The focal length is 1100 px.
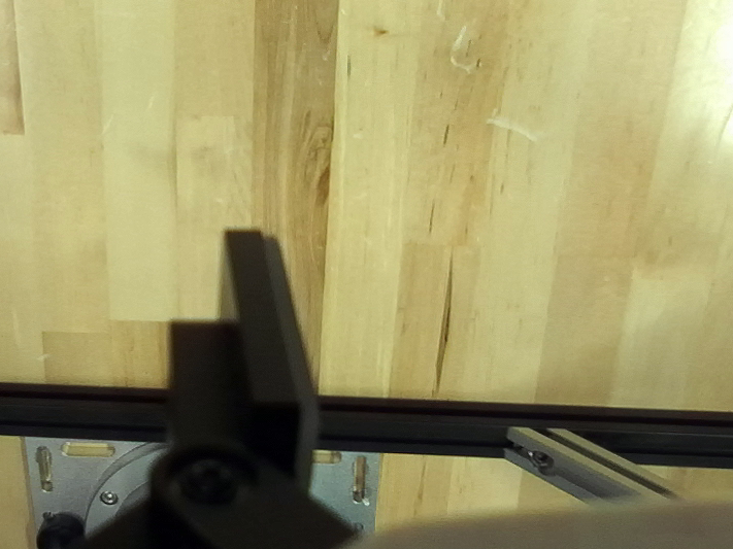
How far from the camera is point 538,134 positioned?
0.51 m

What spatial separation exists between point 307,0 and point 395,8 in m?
0.04

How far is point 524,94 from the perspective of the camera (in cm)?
50.0

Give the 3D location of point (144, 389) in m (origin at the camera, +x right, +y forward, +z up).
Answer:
(-0.114, 0.558, -0.060)

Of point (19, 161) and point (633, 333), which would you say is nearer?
point (19, 161)

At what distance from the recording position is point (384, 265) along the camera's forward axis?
1.749 feet

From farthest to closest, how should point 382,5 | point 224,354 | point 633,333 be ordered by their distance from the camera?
1. point 633,333
2. point 382,5
3. point 224,354

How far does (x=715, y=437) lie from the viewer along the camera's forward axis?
0.58 m

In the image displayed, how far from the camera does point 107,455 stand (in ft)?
1.87

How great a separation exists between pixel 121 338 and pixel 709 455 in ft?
0.96

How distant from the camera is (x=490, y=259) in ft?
1.75

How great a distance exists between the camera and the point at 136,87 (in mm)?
483

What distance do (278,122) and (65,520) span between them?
255 mm

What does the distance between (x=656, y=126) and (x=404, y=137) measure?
10.6 centimetres

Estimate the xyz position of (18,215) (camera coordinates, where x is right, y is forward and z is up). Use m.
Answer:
(-0.167, 0.508, 0.029)

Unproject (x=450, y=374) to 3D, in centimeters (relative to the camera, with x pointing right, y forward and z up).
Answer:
(3.9, 56.3, -5.0)

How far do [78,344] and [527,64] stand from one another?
0.25m

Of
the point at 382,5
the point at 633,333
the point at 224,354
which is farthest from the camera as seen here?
the point at 633,333

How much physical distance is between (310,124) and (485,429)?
176 millimetres

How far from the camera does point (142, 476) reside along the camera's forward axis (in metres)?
0.56

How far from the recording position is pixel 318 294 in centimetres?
53.8

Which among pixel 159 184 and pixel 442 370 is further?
pixel 442 370

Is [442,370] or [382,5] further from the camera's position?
[442,370]
